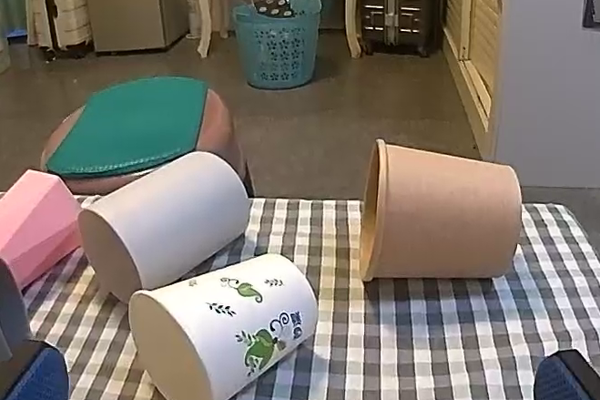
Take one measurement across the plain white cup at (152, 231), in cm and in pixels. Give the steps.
Physical size ≈ 11.5 cm
Edge pixels: (88, 262), (244, 188)
Size in the image = √((244 − 88)² + (262 − 188)²) = 173 px
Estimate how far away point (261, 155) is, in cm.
166.2
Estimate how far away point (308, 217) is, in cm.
42.5
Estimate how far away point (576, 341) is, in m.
0.294
